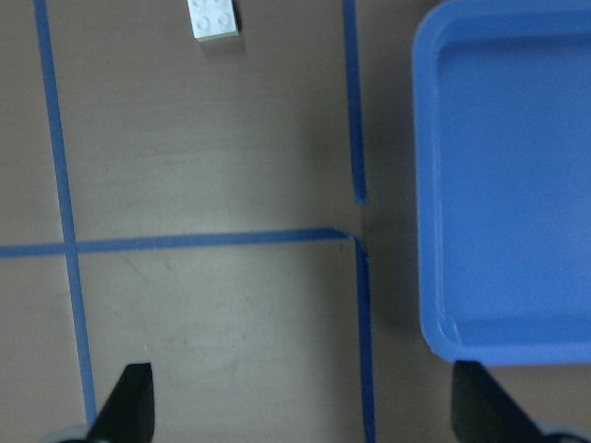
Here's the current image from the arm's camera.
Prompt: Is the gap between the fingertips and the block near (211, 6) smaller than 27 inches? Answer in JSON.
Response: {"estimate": true}

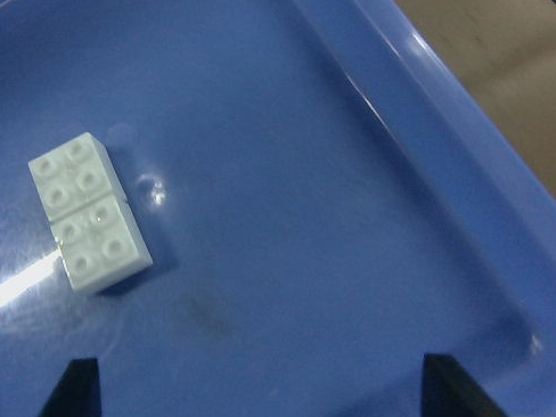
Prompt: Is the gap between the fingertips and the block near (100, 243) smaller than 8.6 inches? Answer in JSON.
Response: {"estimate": true}

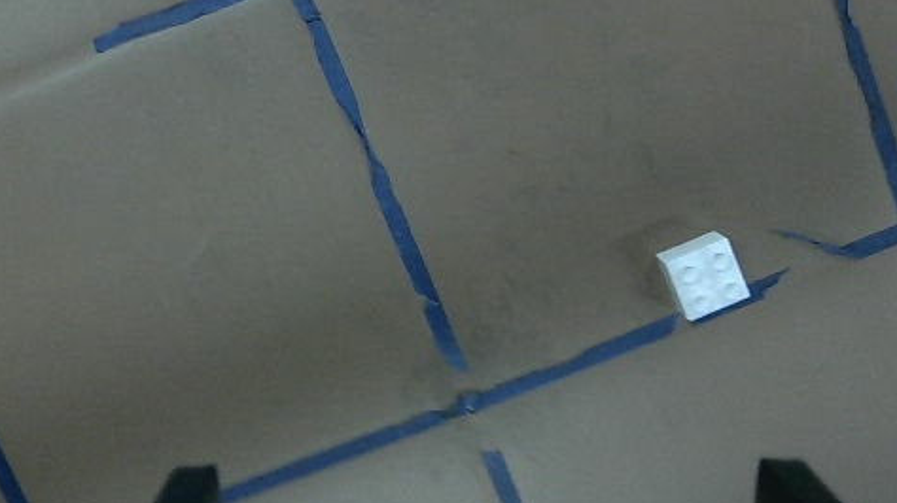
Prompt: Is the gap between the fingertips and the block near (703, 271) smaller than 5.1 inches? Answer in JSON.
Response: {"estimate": false}

